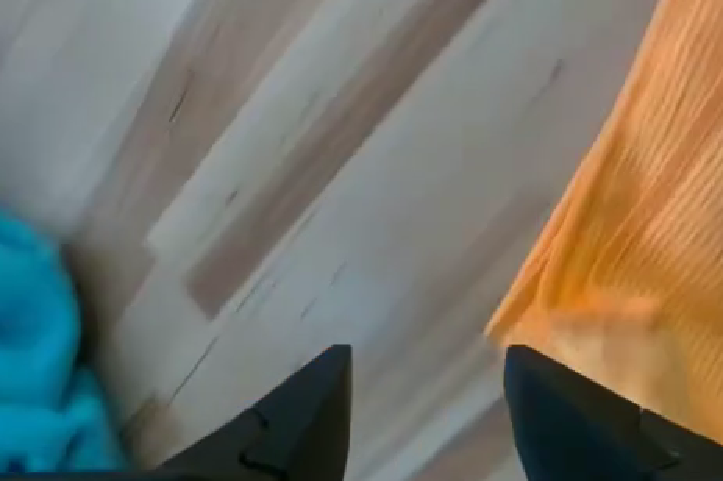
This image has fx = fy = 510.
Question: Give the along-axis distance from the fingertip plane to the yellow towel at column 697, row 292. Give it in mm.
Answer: 27

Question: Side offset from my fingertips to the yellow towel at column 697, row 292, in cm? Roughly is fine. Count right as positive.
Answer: 7

